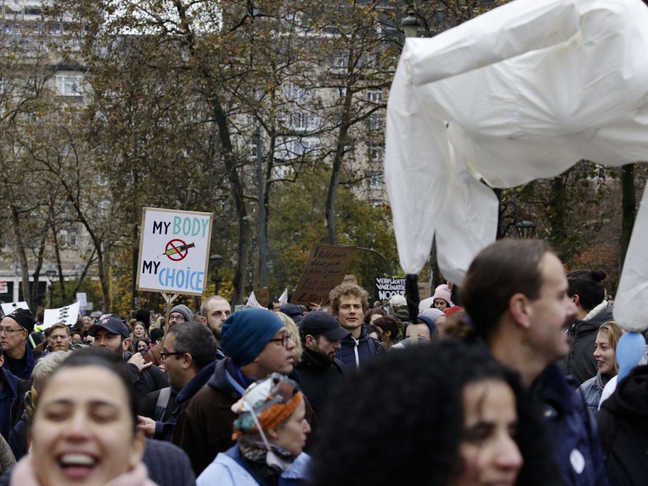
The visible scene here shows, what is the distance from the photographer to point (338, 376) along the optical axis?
7.34 metres

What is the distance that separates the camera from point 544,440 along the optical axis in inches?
98.1

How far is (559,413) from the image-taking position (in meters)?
2.93

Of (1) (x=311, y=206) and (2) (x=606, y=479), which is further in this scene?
(1) (x=311, y=206)

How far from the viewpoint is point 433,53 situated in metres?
3.18

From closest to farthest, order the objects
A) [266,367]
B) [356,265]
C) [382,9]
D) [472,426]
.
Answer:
[472,426] < [266,367] < [382,9] < [356,265]

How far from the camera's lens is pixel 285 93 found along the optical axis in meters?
28.8

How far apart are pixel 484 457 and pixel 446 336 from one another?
68cm

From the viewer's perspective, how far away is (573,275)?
7544 millimetres

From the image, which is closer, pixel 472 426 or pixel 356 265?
pixel 472 426

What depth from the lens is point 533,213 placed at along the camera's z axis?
1190 inches

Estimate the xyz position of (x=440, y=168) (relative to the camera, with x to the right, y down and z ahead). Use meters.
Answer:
(0.36, -0.23, 3.40)

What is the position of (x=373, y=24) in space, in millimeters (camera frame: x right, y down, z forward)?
(1143, -4995, 25121)

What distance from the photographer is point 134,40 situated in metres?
26.4

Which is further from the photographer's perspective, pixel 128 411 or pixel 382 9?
pixel 382 9

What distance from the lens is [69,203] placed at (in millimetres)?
39913

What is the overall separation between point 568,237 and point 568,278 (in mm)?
15568

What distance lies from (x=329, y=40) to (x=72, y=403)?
24202 mm

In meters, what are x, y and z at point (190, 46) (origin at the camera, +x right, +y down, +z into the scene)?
(-3.10, -4.59, 25.72)

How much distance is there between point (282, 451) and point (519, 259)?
1601 mm

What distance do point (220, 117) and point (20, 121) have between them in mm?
16194

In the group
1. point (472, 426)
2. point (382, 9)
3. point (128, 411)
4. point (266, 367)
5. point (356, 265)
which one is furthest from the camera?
point (356, 265)

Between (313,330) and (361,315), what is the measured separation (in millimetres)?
1864
